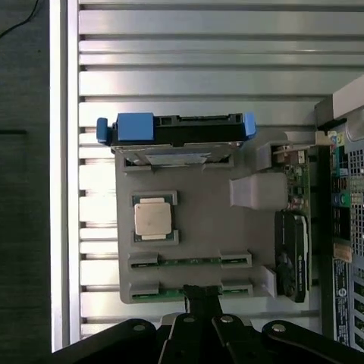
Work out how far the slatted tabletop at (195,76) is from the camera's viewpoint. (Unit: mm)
386mm
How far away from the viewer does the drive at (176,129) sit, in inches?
8.9in
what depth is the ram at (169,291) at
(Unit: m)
0.358m
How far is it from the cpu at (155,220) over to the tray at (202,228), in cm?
6.0cm
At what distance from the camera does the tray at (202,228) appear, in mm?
368mm
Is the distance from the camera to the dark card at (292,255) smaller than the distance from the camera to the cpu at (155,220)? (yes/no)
yes
